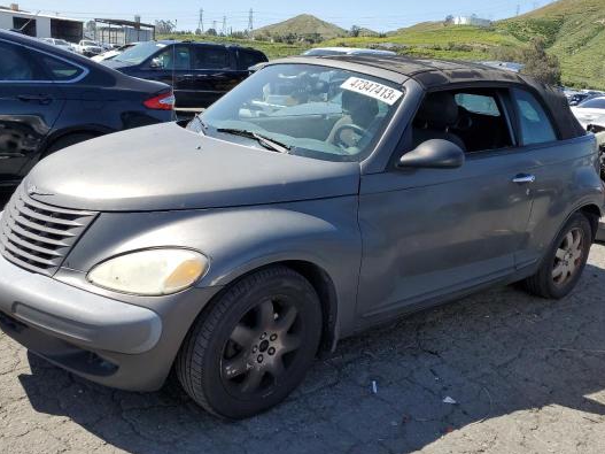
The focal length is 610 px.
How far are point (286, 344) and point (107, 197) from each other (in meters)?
1.07

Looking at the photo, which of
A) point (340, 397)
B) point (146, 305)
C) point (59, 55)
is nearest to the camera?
point (146, 305)

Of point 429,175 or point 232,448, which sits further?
point 429,175

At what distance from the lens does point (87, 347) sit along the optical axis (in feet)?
8.11

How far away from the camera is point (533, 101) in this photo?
14.5ft

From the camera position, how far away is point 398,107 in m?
3.42

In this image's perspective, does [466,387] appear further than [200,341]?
Yes

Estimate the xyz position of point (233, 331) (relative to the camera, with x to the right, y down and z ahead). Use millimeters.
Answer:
(-303, 460, 2692)

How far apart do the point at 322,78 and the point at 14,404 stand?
2.47 metres

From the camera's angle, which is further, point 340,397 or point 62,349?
point 340,397

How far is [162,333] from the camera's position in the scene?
2.46m

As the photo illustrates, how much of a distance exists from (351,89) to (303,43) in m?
74.7

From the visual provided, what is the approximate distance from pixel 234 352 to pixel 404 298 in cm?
113

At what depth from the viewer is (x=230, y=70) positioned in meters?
12.3

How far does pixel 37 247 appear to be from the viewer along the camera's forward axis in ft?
8.89

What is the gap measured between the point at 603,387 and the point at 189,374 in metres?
2.51

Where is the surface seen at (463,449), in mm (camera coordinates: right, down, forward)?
(758, 1051, 2869)

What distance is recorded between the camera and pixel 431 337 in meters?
3.97

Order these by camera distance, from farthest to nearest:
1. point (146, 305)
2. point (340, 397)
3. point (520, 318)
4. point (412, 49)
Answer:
point (412, 49) > point (520, 318) > point (340, 397) > point (146, 305)

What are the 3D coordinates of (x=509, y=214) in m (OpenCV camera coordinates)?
(1.35, -0.08, 3.99)

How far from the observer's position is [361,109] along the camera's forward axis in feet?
11.5

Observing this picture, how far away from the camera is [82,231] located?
262cm

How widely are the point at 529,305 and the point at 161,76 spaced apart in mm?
8757
